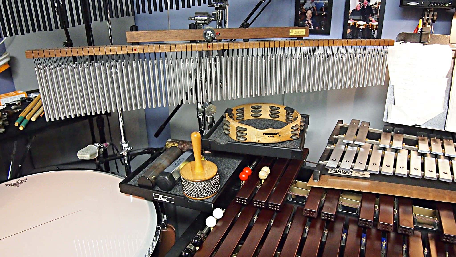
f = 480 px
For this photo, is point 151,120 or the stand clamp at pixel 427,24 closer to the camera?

That's the stand clamp at pixel 427,24.

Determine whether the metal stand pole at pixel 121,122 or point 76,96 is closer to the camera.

That would be point 76,96.

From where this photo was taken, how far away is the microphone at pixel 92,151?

Approximately 1.22 m.

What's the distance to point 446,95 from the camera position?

1.21 m, roughly.

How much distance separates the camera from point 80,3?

Its depth is about 1.18 m.

